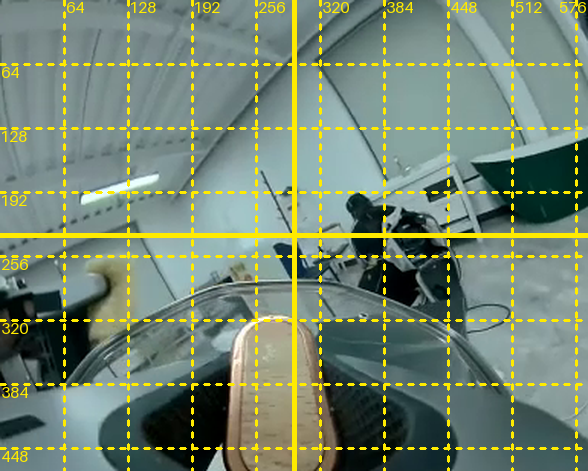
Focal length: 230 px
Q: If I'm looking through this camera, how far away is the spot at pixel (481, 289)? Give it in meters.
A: Roughly 1.28 metres.
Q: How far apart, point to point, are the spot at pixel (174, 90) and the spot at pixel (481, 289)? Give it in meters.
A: Somewhere around 3.47 metres.
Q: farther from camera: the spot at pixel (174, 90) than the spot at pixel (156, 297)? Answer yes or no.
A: No.
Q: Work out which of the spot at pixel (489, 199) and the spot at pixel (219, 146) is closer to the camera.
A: Closer: the spot at pixel (489, 199)
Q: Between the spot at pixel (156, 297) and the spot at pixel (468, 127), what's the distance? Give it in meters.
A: That's roughly 5.79 metres.
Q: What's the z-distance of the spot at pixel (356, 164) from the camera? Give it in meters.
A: The spot at pixel (356, 164) sits about 2.78 metres away.
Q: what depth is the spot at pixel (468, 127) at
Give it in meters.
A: I'd say 2.03 metres.
